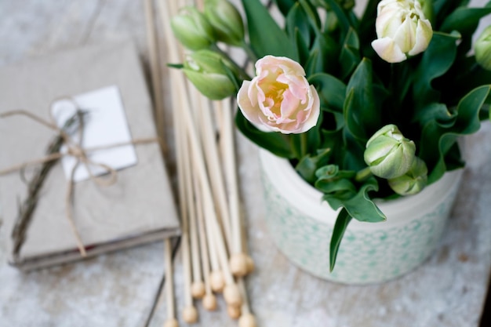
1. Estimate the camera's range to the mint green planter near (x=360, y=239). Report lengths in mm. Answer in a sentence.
From the viewpoint of this photo, the mint green planter near (x=360, y=239) is 747 millimetres away.
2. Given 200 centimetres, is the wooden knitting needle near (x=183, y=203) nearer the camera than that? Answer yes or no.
yes
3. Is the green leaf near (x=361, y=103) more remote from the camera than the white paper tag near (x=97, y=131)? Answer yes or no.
no
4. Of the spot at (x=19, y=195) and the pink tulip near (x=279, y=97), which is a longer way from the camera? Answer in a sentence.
Between the spot at (x=19, y=195) and the pink tulip near (x=279, y=97), the one lying at greater depth is the spot at (x=19, y=195).
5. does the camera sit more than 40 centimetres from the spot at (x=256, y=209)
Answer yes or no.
yes
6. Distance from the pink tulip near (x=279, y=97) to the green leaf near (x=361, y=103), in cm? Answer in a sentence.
From the green leaf near (x=361, y=103) to the pink tulip near (x=279, y=97) it is 10.5 centimetres.
